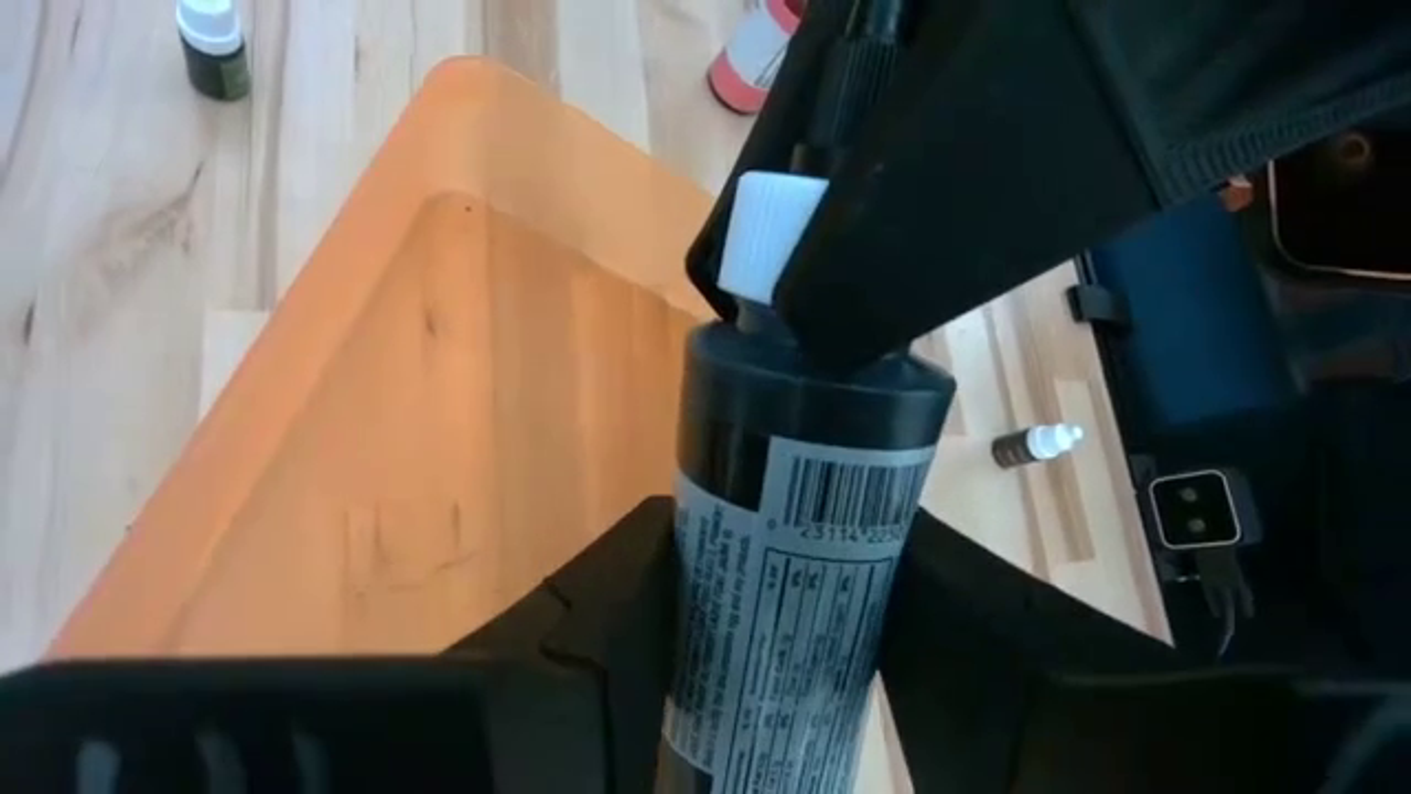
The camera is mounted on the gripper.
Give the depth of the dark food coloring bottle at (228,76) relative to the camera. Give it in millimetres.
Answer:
255 millimetres
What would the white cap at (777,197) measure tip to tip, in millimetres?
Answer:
14 millimetres
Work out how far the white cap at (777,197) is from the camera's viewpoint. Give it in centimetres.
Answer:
7.8 centimetres
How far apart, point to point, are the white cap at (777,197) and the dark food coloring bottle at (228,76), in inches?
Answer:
10.7 inches
